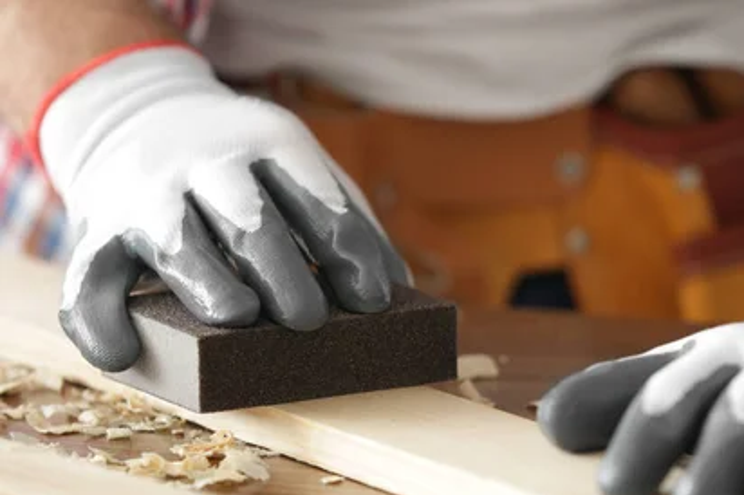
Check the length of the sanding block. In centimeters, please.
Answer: I'd put the sanding block at 12.6 cm.
